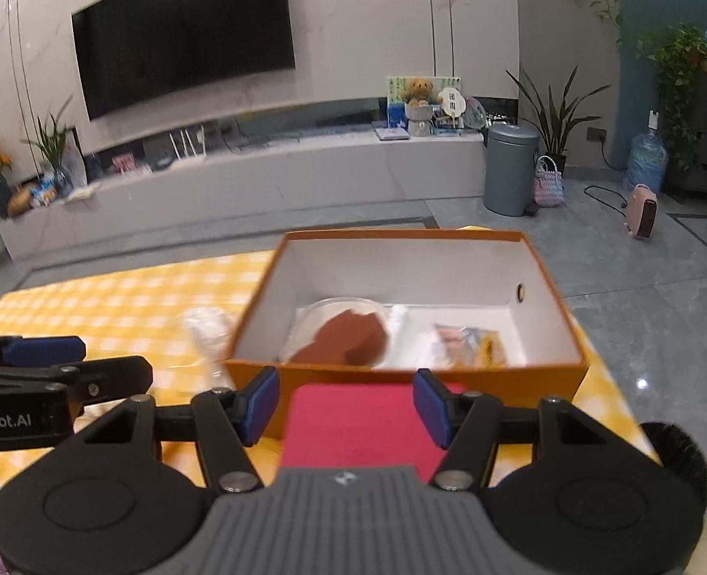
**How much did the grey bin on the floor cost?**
I can't tell what the bin cost from a photo.

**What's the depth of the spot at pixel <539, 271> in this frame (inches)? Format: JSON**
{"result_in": 13.5}

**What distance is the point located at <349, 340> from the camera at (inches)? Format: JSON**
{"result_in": 13.3}

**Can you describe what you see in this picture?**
An open orange box with a white interior sits on a yellow checked tablecloth behind a black and grey gripper, with a living room with a wall-mounted TV, plants and a grey bin in the background.

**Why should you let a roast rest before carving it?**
Resting lets the juices settle back into the meat, so less runs out when it's cut.

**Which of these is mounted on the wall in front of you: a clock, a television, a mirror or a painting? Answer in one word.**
Television

